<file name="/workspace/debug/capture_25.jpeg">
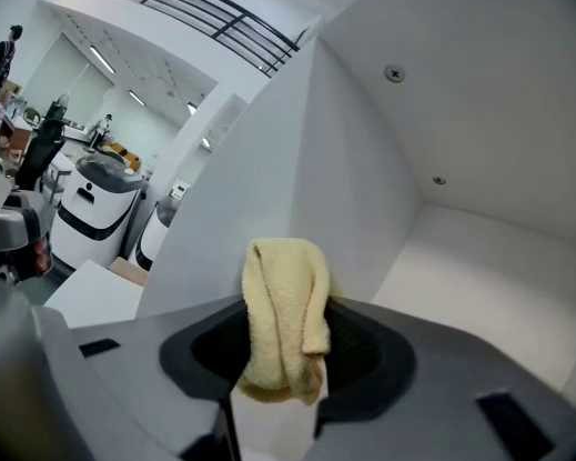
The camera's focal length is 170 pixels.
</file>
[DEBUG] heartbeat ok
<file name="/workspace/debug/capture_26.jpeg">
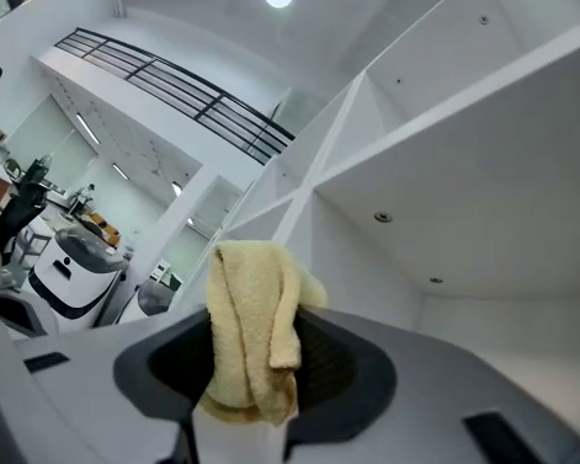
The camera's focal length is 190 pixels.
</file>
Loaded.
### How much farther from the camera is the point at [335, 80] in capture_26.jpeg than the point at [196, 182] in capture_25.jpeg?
2748 mm

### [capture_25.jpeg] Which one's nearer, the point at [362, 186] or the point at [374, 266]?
the point at [362, 186]

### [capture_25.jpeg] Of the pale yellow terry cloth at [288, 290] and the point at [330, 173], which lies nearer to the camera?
the pale yellow terry cloth at [288, 290]

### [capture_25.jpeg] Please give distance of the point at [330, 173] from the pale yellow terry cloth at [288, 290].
approx. 84 mm

